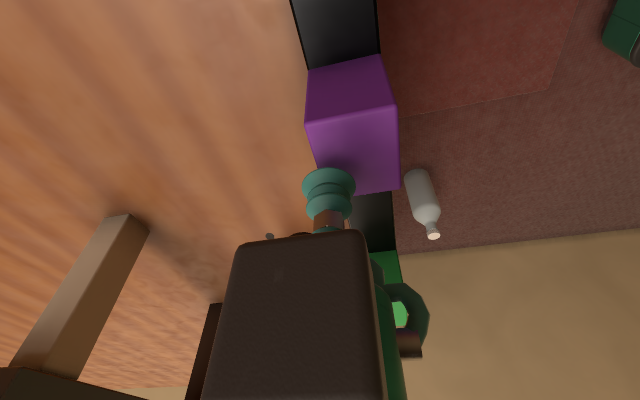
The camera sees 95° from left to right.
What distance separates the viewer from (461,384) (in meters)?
1.207

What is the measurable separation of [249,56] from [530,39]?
0.968 meters

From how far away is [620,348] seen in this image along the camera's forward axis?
1166 mm

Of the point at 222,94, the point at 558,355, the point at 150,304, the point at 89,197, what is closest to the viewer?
the point at 222,94

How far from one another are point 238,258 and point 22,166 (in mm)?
273

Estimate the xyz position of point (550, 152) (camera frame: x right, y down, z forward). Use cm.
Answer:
(87.4, -18.0, 111.6)

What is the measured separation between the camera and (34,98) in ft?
0.618

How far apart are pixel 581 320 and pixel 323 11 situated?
66.57 inches

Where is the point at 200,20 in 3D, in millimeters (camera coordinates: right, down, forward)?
(-63, -94, 155)

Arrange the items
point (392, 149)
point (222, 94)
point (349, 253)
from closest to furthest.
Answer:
1. point (349, 253)
2. point (392, 149)
3. point (222, 94)

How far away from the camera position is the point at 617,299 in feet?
4.190

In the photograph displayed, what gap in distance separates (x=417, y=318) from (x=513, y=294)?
1.625 meters

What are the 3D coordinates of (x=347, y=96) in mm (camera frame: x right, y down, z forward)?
(12, -46, 131)

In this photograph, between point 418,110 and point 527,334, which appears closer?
point 418,110

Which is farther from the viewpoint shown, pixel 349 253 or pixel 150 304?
pixel 150 304

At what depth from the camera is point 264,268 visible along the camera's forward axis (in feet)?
0.212

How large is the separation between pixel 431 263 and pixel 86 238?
1.560m

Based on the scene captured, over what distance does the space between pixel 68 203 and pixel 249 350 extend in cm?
30.0

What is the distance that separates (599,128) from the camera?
3.399ft

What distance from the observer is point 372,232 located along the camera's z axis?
26.8 cm

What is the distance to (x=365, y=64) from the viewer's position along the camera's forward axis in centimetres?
14.8

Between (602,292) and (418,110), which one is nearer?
(418,110)

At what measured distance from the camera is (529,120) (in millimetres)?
1015
